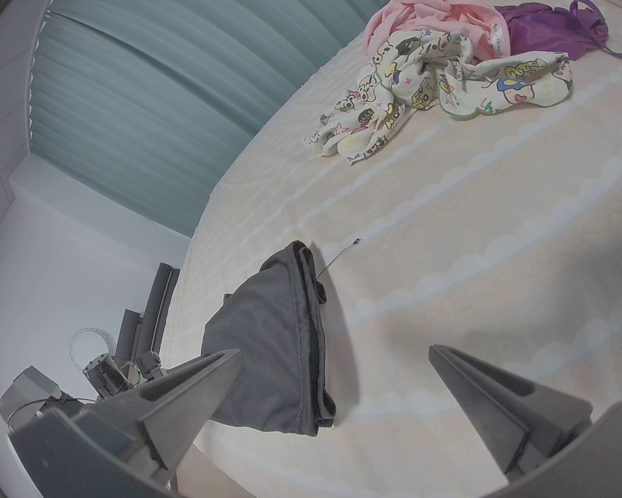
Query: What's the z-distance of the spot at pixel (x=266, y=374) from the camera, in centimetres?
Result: 18.9
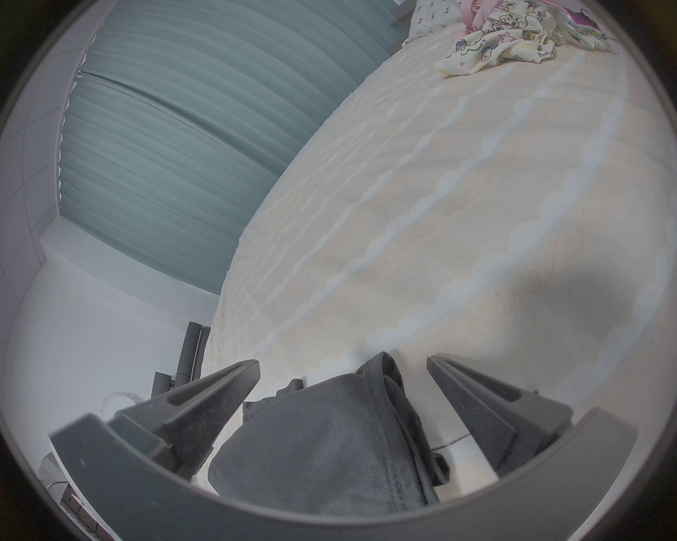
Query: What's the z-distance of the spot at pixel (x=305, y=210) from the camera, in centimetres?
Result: 34.7
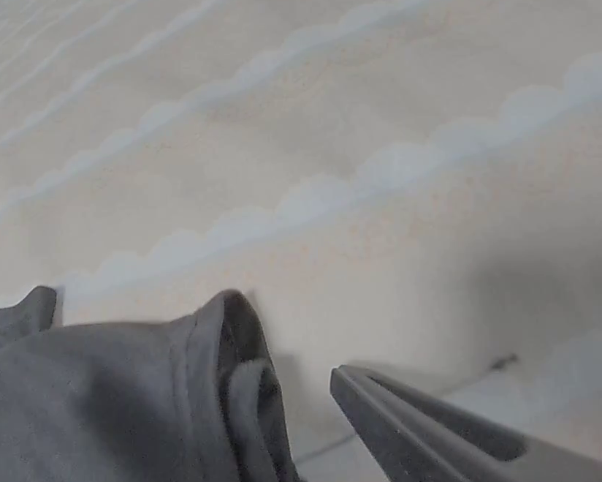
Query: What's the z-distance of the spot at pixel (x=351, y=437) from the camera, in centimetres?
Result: 10.7
